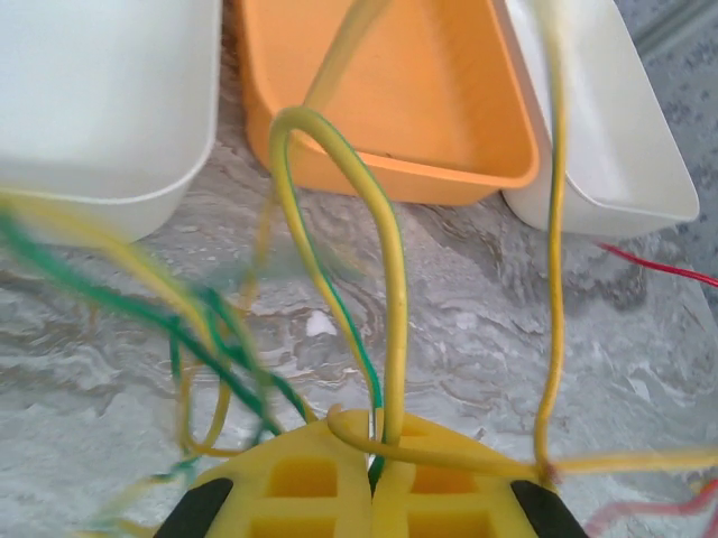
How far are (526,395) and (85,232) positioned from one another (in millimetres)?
339

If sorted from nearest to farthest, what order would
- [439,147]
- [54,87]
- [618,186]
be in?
[54,87] → [439,147] → [618,186]

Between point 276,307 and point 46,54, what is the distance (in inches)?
8.21

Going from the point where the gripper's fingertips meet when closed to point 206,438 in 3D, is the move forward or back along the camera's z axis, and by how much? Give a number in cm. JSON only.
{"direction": "forward", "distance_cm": 14.9}

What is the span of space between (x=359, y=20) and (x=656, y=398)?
1.614 ft

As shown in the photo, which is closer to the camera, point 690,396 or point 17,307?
point 17,307

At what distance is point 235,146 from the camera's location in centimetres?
31.3

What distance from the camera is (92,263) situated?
243mm

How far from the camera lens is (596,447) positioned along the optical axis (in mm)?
390

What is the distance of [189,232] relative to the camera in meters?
0.276

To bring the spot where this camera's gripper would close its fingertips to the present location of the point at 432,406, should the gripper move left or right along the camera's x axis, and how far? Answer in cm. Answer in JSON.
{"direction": "right", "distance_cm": 4.8}

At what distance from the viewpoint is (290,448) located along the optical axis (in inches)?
2.86

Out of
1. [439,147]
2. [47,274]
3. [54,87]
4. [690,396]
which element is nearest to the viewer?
[47,274]

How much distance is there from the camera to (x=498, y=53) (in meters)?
0.407

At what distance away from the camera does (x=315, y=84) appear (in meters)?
0.363

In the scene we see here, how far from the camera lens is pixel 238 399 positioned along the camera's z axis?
10.09 inches

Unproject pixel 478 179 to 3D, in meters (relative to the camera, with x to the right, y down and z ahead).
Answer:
(0.083, -0.066, 0.322)

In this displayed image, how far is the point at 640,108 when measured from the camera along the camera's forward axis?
551 mm

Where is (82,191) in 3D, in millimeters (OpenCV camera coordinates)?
(-160, -45, 247)

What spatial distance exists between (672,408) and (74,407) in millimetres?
545

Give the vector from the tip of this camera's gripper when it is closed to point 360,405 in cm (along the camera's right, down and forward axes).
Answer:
(-0.4, 5.5, 20.1)

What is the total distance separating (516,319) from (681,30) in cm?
61.6

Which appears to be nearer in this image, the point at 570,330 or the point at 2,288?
the point at 2,288

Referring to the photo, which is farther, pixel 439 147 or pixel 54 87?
pixel 439 147

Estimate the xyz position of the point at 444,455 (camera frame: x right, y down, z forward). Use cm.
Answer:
(1.3, 3.0, 7.0)

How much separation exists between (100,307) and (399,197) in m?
0.220

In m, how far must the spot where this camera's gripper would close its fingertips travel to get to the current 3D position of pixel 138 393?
0.188
